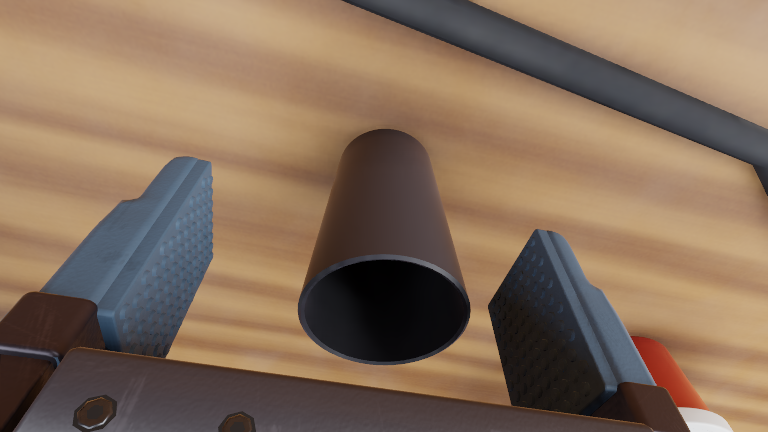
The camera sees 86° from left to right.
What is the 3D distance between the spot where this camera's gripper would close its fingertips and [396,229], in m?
0.015

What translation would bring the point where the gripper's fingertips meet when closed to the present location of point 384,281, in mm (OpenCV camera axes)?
(5, 18, 36)

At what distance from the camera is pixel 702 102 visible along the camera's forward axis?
16.9cm

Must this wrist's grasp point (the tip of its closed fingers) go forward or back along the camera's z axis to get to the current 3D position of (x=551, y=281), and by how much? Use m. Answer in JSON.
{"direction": "back", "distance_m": 0.019}

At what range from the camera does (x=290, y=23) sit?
154 mm

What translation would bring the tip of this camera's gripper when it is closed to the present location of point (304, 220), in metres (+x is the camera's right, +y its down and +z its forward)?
(-0.036, -0.006, 0.081)

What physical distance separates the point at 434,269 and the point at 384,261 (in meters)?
0.064

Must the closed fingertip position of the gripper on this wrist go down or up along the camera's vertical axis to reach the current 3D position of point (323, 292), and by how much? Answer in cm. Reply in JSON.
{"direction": "down", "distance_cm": 1.8}

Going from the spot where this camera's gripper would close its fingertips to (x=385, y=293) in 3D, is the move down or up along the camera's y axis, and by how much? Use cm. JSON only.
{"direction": "down", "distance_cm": 2.2}

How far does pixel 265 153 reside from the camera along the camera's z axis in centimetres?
18.8

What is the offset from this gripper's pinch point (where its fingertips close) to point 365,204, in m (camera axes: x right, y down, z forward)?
(-0.001, -0.012, 0.000)

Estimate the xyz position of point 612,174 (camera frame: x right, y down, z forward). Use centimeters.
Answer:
(10.7, -1.9, 19.4)

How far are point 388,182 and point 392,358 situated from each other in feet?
0.196

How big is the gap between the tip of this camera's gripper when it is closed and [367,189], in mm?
19

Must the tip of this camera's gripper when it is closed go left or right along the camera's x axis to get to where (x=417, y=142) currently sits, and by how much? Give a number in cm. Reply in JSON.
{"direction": "right", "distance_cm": 1.9}

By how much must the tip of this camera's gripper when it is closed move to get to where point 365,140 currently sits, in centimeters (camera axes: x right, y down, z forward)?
(-0.3, -4.0, 4.1)

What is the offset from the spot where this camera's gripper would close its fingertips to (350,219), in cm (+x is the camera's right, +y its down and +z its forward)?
(-0.5, -0.7, -0.4)

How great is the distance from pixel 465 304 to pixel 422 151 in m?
0.076

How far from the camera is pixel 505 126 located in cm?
17.9

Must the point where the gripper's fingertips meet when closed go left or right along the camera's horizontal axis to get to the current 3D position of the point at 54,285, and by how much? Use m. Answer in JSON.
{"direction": "left", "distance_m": 0.053}
